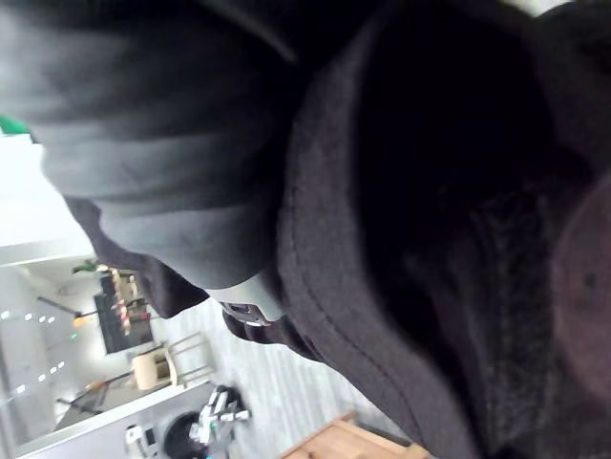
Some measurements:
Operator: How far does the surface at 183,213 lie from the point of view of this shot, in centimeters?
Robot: 6.4 cm.
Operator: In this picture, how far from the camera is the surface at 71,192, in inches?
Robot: 2.5 in.
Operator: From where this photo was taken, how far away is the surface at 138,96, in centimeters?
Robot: 4.9 cm.
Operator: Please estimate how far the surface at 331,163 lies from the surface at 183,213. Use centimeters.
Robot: 3.4 cm.
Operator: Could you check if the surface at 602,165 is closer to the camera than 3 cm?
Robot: No.
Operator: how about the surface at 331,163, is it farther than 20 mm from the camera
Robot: Yes.
